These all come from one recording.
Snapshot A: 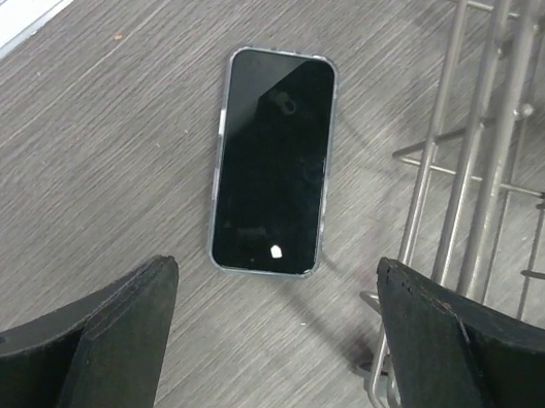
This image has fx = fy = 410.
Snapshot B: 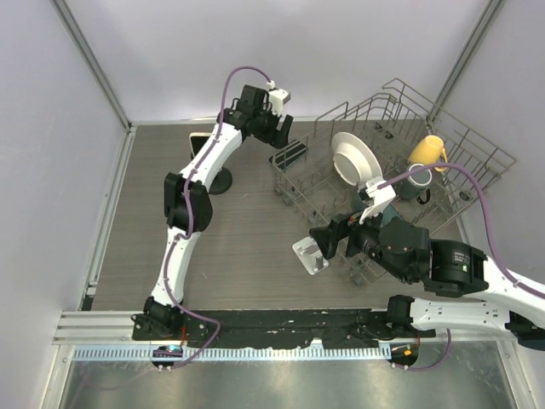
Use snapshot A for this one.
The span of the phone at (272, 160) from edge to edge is 0.074 m.
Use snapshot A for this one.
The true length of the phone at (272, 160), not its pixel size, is 0.148 m.
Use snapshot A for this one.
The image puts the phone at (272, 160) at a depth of 0.270 m.
